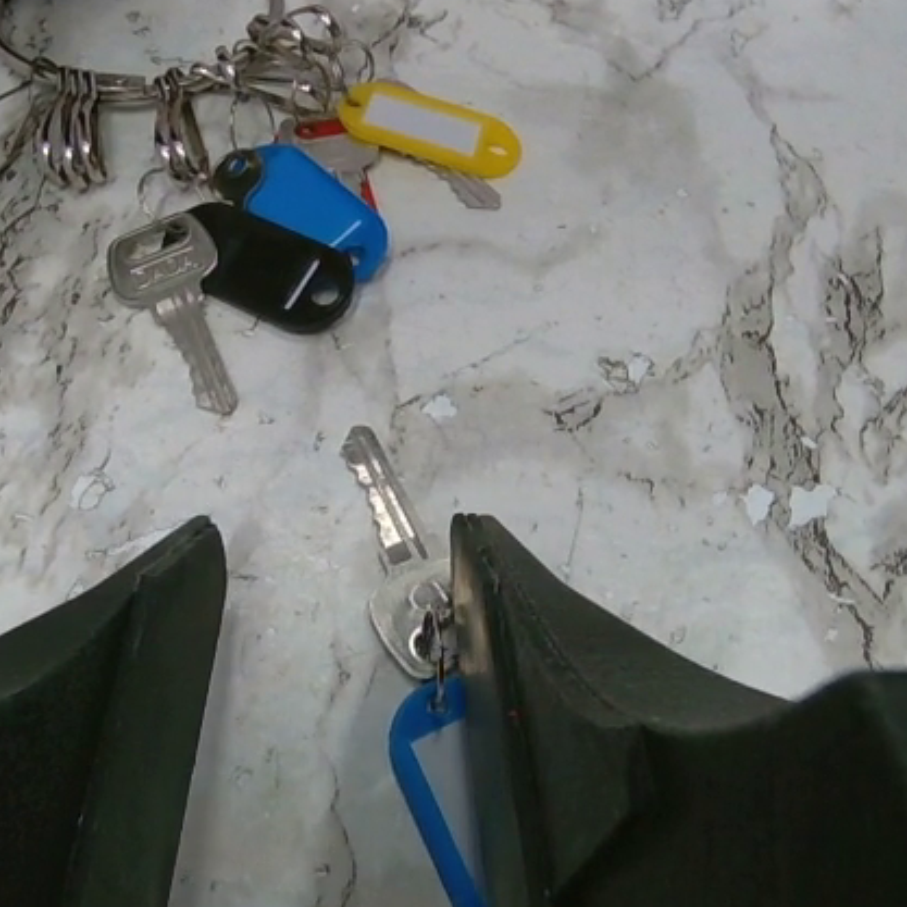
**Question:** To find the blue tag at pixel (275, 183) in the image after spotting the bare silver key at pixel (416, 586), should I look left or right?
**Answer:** Left

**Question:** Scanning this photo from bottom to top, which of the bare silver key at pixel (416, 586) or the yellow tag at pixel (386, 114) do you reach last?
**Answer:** The yellow tag

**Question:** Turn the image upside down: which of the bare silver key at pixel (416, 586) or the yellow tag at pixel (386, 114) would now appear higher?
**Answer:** The bare silver key

